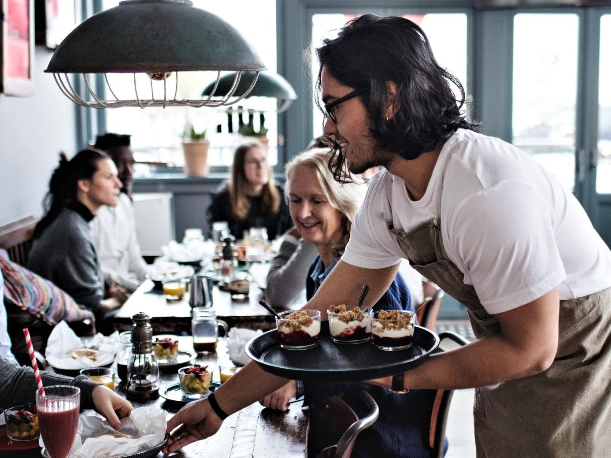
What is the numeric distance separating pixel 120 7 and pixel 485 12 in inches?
171

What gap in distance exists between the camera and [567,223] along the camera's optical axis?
4.65 feet

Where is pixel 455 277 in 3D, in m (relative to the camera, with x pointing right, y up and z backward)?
(0.29, -0.09, -1.52)

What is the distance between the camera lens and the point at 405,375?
1.37 meters

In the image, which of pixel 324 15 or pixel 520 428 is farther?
pixel 324 15

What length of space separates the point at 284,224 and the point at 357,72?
3600mm

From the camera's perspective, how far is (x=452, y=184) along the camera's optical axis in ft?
4.47

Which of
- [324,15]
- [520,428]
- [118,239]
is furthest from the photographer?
[324,15]

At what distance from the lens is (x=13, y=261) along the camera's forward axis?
4.28 meters

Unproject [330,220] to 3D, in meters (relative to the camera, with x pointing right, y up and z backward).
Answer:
(0.08, 0.03, -2.70)

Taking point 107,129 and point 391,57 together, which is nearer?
point 391,57

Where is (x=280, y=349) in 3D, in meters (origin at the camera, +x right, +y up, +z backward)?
(-0.05, -0.23, -1.56)

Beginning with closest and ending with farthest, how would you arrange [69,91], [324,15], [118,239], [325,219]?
[69,91]
[325,219]
[118,239]
[324,15]

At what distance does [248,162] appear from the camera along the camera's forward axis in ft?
16.2

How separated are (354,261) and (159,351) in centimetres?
82

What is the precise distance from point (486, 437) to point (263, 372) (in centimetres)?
50

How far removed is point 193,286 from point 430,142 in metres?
1.76

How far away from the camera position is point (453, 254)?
1.42m

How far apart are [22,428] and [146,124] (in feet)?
15.3

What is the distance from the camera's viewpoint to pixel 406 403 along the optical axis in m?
2.10

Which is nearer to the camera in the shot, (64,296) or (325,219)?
(325,219)

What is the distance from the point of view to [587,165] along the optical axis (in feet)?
18.7

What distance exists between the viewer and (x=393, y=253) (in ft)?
5.52
